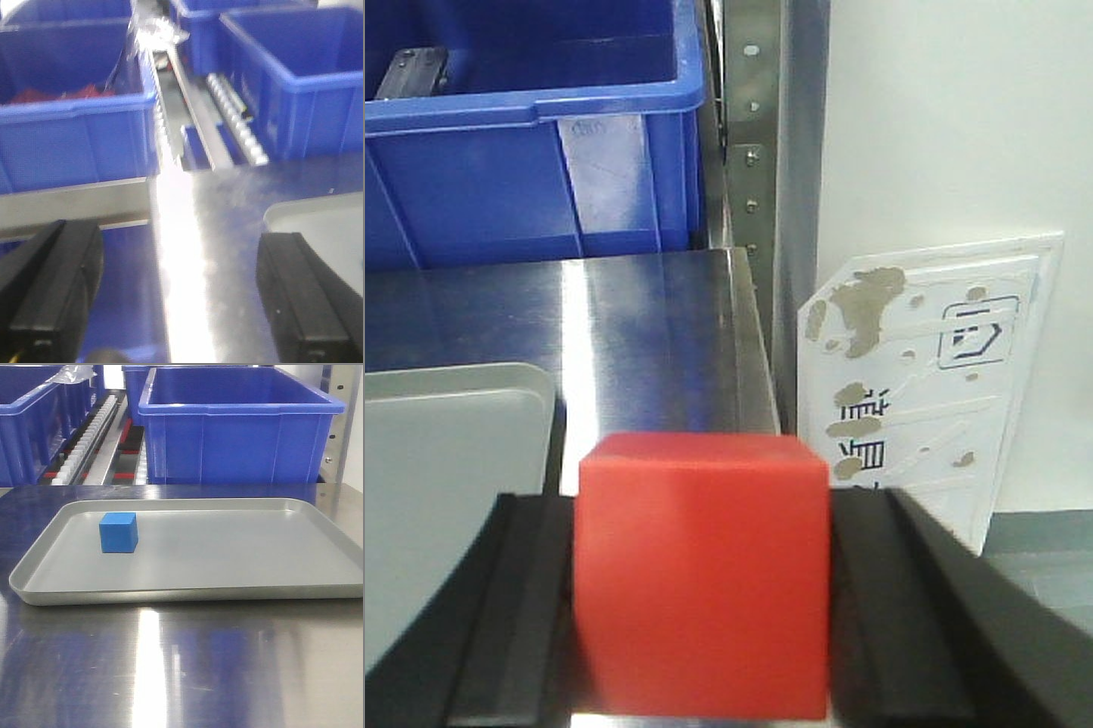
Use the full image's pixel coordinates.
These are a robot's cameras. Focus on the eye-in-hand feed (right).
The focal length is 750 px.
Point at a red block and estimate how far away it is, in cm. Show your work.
Location: (702, 569)
Opposite edges: (573, 574), (829, 577)
Apparent span = √((829 − 573)² + (577 − 574)²) = 256 px
Actual span ≈ 3.3 cm
Distance = focal length × actual span ÷ apparent span = 750 × 3.3 ÷ 256 = 9.7 cm
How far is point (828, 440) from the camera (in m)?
1.059
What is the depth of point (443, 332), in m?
0.554
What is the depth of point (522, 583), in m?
0.093
